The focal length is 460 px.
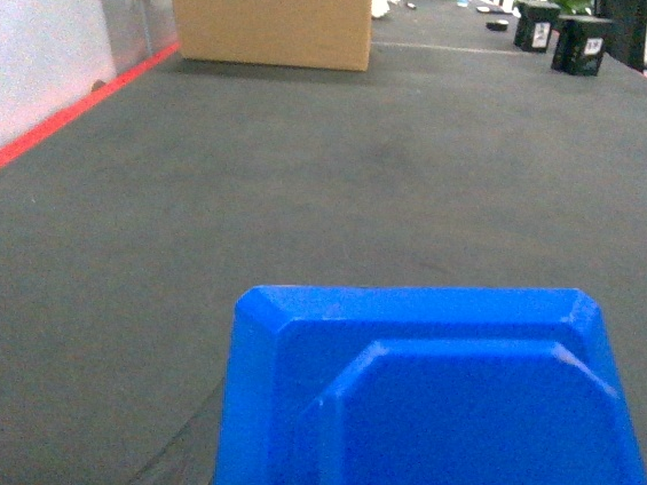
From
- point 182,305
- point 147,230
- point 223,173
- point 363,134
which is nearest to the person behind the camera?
point 182,305

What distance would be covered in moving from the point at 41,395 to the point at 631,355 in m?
0.464

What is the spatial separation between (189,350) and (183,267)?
113mm

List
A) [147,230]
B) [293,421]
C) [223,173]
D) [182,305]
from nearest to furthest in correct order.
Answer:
1. [293,421]
2. [182,305]
3. [147,230]
4. [223,173]

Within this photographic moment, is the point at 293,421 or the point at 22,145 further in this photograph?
the point at 22,145

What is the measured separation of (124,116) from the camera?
82.3 cm

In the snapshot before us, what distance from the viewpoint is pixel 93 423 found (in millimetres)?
327

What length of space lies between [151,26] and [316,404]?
1333mm

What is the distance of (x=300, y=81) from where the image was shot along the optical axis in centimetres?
102.9

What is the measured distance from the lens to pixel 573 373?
0.060 metres

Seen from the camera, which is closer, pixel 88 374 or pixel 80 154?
pixel 88 374

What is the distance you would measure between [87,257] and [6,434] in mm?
196

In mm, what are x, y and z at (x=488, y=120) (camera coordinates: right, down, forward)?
(314, -233, 864)

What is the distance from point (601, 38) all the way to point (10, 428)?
1361mm

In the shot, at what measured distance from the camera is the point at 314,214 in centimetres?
55.8

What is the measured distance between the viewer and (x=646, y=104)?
997 mm

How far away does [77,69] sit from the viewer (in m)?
0.888

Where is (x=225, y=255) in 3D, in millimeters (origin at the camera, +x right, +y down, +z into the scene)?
(-101, 14, 485)

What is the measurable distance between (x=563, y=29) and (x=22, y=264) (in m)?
1.281

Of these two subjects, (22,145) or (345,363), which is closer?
(345,363)

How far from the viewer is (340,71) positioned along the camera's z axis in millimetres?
1117

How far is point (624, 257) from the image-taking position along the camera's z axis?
494 mm

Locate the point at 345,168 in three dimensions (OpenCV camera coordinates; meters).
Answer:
(0.032, -0.106, 0.665)
